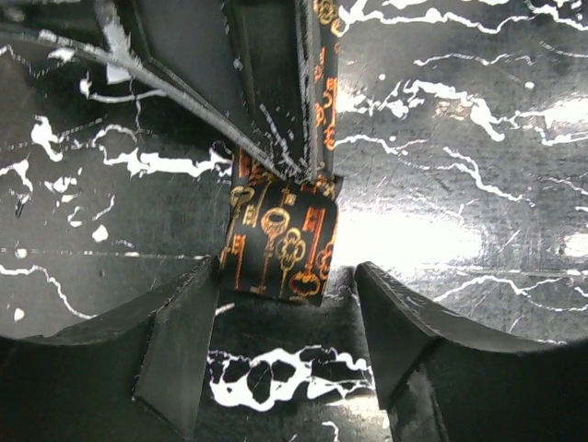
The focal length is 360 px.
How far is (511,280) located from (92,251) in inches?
7.55

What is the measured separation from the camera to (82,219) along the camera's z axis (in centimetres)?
16.3

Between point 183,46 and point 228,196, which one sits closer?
point 183,46

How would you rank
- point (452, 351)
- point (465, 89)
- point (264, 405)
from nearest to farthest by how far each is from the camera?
point (452, 351) < point (264, 405) < point (465, 89)

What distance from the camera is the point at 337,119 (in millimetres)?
172

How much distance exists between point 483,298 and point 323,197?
8.9 centimetres

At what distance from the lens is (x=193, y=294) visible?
0.359 feet

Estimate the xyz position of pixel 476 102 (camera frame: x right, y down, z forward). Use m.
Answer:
(0.090, -0.058, 0.176)

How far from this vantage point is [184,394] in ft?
0.336

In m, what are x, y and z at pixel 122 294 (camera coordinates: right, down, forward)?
(-0.076, 0.033, 0.159)

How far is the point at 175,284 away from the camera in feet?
0.365

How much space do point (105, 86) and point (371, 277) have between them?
15.2 cm

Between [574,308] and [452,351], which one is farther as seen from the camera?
[574,308]

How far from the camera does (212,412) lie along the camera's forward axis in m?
0.153

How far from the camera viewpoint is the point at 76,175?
16.5 cm

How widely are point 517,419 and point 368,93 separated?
153 millimetres

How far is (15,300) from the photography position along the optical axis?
0.157 metres
